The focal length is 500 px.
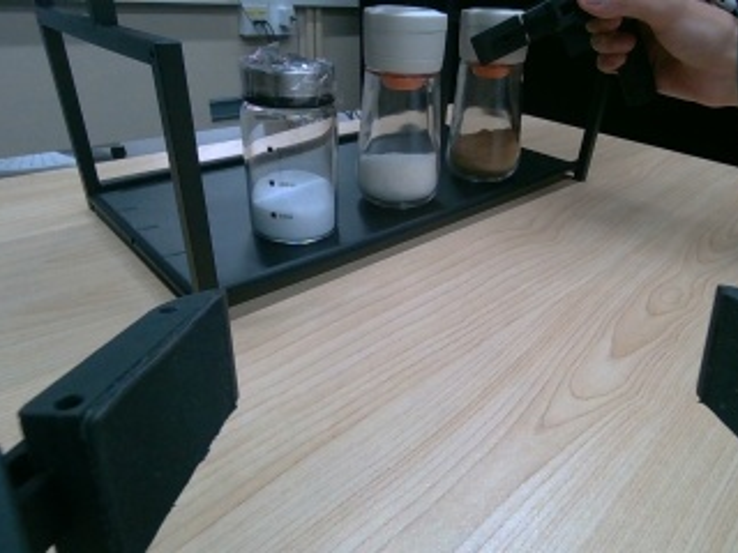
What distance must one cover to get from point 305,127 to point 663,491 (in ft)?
0.895

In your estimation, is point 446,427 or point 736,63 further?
point 736,63

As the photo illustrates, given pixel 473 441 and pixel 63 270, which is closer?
pixel 473 441

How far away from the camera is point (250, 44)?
1656 mm

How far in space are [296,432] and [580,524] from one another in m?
0.125

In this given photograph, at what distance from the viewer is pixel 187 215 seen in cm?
26.5

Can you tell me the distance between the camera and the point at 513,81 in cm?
42.6

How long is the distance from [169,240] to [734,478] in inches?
14.07

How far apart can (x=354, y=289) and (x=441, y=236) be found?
10.4cm

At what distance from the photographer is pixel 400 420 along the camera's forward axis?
0.773 feet

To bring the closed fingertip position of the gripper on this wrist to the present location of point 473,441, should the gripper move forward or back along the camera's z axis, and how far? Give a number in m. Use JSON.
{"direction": "forward", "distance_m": 0.112}

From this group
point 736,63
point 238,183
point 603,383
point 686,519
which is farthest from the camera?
point 238,183

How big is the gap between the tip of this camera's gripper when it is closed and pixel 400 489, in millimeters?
122

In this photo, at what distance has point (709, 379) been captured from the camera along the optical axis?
91 mm

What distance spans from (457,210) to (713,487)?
0.879 ft

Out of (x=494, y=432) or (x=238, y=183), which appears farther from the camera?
(x=238, y=183)

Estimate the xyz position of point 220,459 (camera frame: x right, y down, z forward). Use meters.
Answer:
(-0.063, 0.078, 0.219)

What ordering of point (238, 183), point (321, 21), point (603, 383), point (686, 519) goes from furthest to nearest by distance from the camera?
point (321, 21) → point (238, 183) → point (603, 383) → point (686, 519)

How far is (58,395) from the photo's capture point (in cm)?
6.2

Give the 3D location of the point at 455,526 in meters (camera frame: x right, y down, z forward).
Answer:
(0.033, 0.096, 0.190)

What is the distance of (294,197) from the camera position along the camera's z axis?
13.34 inches

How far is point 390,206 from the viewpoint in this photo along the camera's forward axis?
419 millimetres

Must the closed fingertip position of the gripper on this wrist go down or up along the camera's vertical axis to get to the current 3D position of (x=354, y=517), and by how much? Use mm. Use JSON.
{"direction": "down", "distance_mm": 86}

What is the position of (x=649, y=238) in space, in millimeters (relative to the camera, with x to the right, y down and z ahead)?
(238, -32, 406)

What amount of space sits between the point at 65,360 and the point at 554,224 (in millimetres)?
365

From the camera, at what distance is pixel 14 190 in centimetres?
46.3

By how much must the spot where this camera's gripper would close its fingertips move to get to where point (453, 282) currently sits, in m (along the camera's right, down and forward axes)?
(0.039, -0.004, 0.229)
